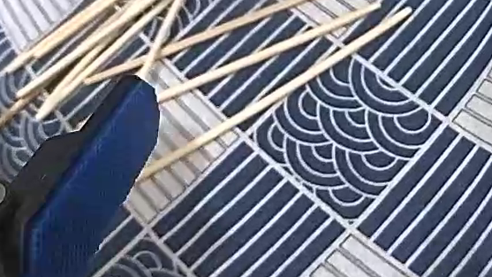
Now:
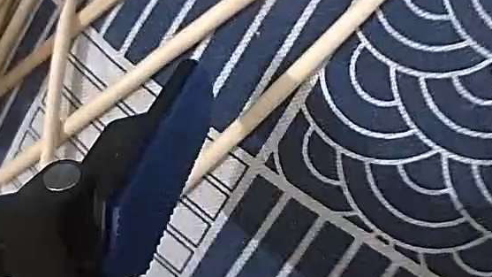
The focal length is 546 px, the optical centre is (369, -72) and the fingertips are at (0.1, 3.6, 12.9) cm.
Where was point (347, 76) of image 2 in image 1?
[297, 103]
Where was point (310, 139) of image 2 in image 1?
[273, 128]
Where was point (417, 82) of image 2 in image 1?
[328, 111]
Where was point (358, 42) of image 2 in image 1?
[305, 88]
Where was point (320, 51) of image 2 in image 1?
[286, 89]
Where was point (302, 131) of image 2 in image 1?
[270, 124]
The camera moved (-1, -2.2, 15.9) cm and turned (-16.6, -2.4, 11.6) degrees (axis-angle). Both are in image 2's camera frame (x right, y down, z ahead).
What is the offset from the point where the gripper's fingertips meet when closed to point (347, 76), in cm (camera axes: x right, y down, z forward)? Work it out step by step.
Same point in image 1: (297, 103)
Lens distortion: too large to triangulate
Depth ≈ 13.1 cm
Right of the camera ≈ -0.5 cm
Down from the camera ≈ 3.7 cm
Offset = (right, down, depth) - fingertips = (-0.5, 3.7, 13.1) - (0.1, 3.6, 12.9) = (-0.6, 0.1, 0.2) cm
If I closed now, would that point be between the fingertips? yes
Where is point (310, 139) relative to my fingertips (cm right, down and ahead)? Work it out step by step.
Same point in image 1: (273, 128)
Lens distortion: too large to triangulate
Depth ≈ 12.7 cm
Right of the camera ≈ -1.5 cm
Down from the camera ≈ 5.2 cm
Offset = (right, down, depth) - fingertips = (-1.5, 5.2, 12.7) - (0.1, 3.6, 12.9) = (-1.6, 1.6, -0.2) cm
If I closed now, would that point be between the fingertips? maybe
